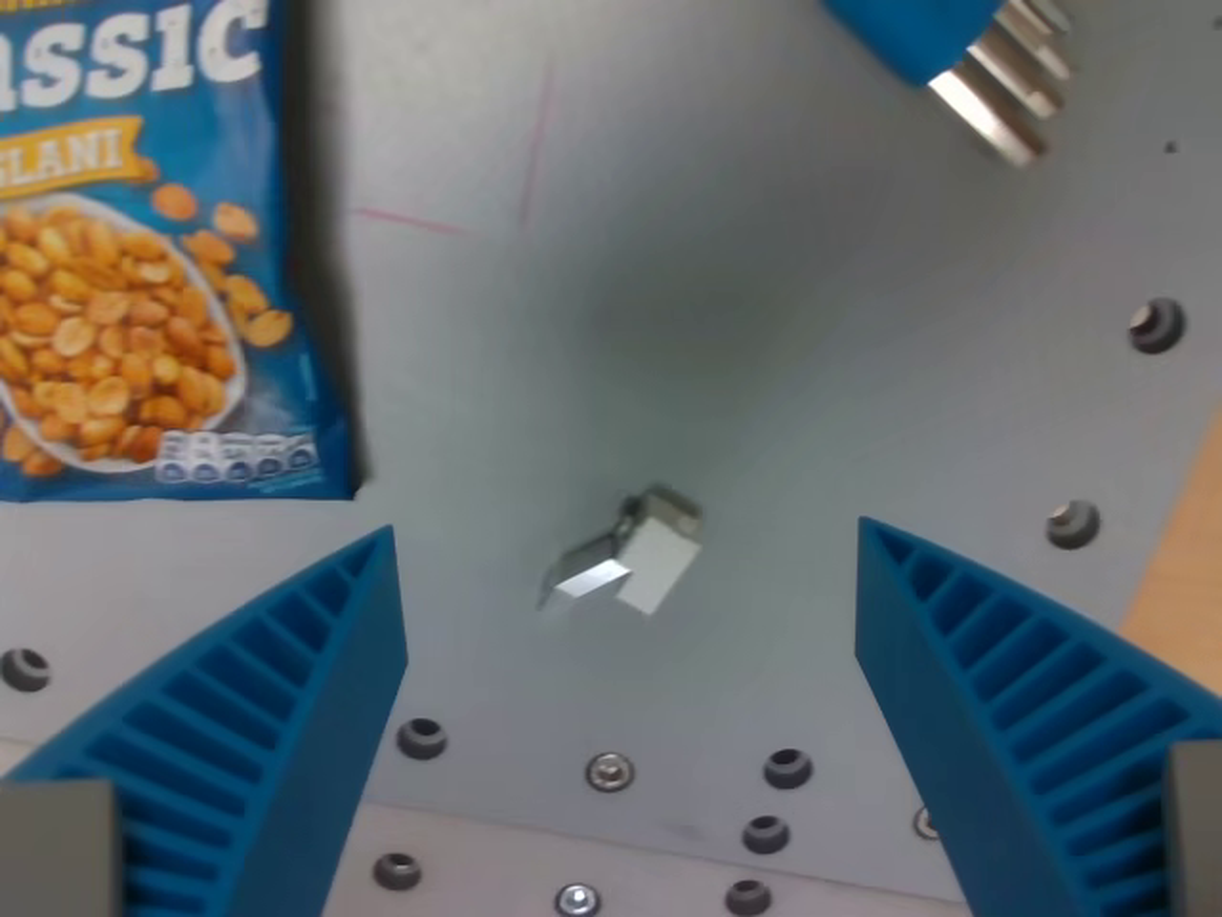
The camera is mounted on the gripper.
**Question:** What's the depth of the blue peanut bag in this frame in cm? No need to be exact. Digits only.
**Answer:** 33

